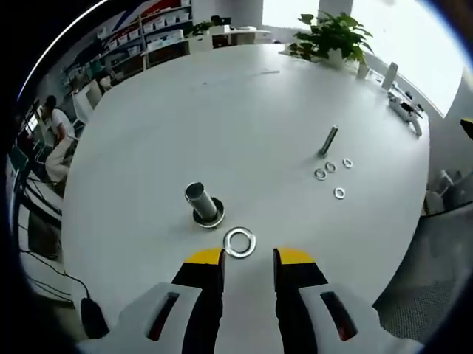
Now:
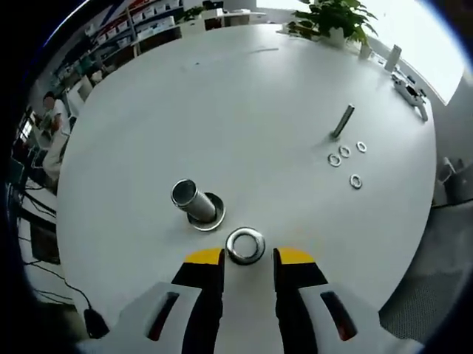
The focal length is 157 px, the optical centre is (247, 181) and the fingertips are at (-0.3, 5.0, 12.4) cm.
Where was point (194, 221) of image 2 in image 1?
[198, 219]
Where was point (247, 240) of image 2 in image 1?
[241, 237]
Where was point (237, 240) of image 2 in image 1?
[233, 238]
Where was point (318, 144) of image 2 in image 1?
[307, 160]
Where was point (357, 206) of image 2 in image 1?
[340, 215]
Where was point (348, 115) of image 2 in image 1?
[332, 135]
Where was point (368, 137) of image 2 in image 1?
[355, 154]
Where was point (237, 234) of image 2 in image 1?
[234, 233]
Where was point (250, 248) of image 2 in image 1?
[243, 245]
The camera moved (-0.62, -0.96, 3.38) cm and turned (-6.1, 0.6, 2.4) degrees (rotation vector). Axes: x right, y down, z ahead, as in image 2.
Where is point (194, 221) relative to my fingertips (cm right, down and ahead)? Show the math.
Same point in image 1: (198, 219)
Lens distortion: small
Corrected for the turn = (198, 219) rotated by (6.1, -0.6, -2.4) degrees = (198, 204)
Parallax in y = 204 − 221 = -17 px
Pixels from centre = 204 − 181 = 23 px
Depth = (focal length × move down − pixels from centre × move ahead) ÷ parallax = (157 × (-0.96) − 23 × 3.38) ÷ (-17) = (-150.72 − 77.74) ÷ (-17) = -228.46 ÷ (-17) = 13.4 cm
Right of the camera ≈ -4.8 cm
Down from the camera ≈ 3.7 cm
Offset = (right, down, depth) − fingertips = (-4.8, 3.7, 13.4) − (-0.3, 5.0, 12.4) = (-4.5, -1.3, 1.0) cm
Between the fingers? maybe
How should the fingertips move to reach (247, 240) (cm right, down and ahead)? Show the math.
Same point in image 1: (241, 237)
Lens distortion: small
Corrected for the turn = (241, 237) rotated by (6.1, -0.6, -2.4) degrees = (242, 219)
Parallax in y = 219 − 240 = -21 px
Pixels from centre = 219 − 181 = 38 px
Depth = (focal length × move down − pixels from centre × move ahead) ÷ parallax = (157 × (-0.96) − 38 × 3.38) ÷ (-21) = (-150.72 − 128.44) ÷ (-21) = -279.16 ÷ (-21) = 13.3 cm
Right of the camera ≈ 0.0 cm
Down from the camera ≈ 5.3 cm
Offset = (right, down, depth) − fingertips = (0.0, 5.3, 13.3) − (-0.3, 5.0, 12.4) = (0.3, 0.3, 0.9) cm
Between the fingers? maybe
